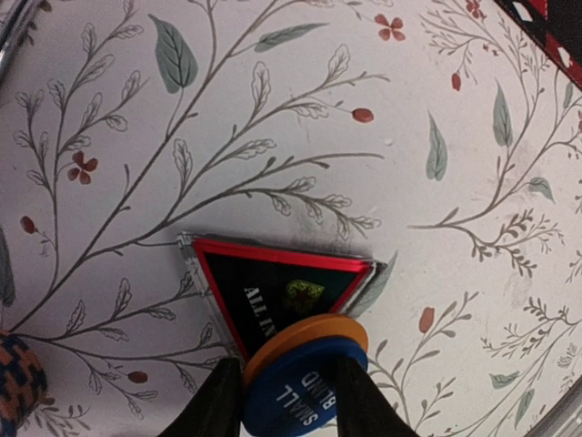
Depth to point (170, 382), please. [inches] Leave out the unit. 3.9
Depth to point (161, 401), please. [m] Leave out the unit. 0.100
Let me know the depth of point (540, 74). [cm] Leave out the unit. 11.9
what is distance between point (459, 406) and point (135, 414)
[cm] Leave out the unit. 15.3
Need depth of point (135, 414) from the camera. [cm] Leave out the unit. 9.8
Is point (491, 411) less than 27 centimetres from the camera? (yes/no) Yes
